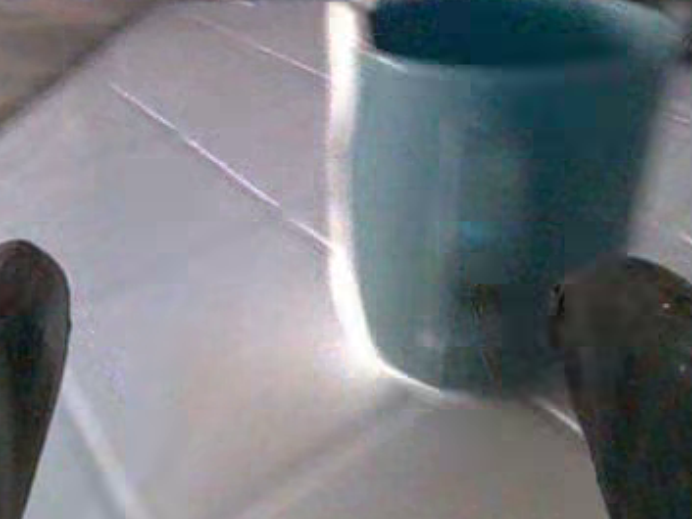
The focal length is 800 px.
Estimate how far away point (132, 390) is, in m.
0.208
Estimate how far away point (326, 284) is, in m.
0.247
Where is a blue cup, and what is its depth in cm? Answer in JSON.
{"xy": [493, 114], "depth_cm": 15.8}
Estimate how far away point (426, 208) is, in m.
0.171
